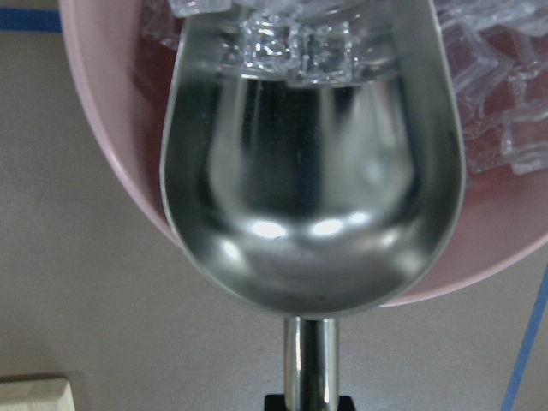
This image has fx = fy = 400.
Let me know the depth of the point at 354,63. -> 14.7 centimetres.
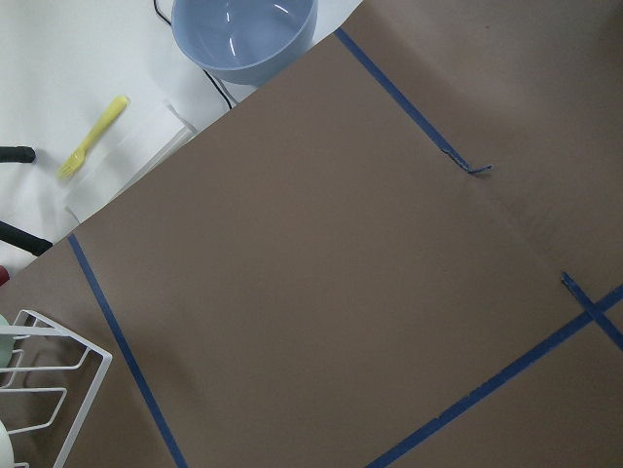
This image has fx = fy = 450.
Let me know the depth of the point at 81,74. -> 73.6 centimetres.
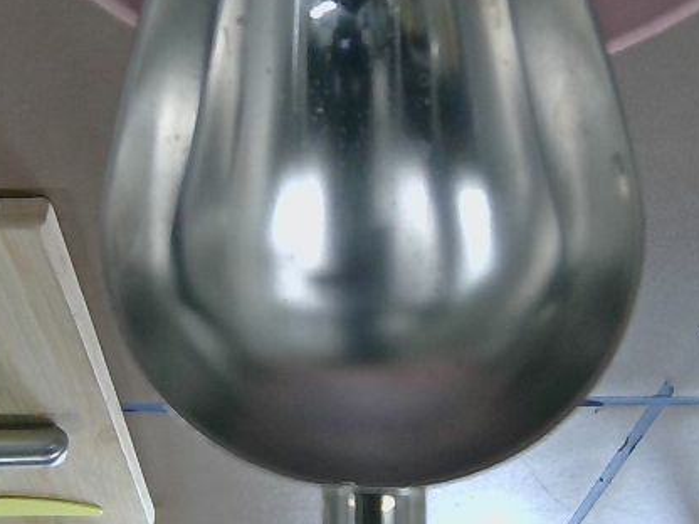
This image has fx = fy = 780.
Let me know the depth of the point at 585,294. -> 12.0 centimetres.
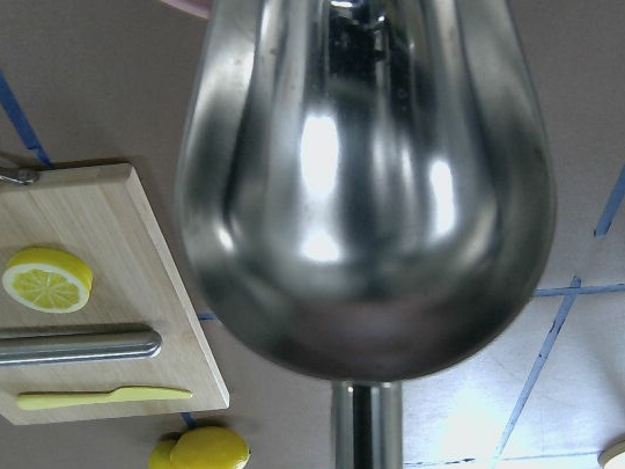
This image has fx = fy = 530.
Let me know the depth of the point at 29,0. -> 27.4 centimetres.
